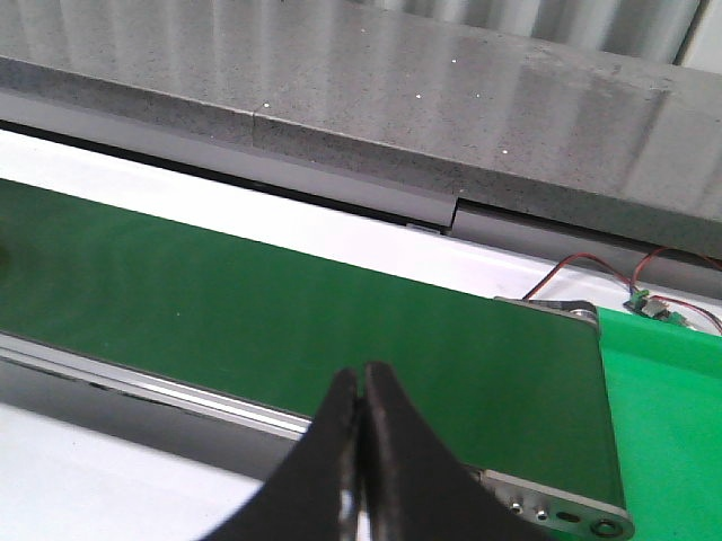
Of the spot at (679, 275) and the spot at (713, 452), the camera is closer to the spot at (713, 452).
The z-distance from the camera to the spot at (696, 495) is 14.9 inches.
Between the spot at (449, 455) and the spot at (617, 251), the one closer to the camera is the spot at (449, 455).
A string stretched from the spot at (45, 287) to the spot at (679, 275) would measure 22.6 inches.
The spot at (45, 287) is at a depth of 14.7 inches.
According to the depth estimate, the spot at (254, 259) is 16.7 inches from the camera.
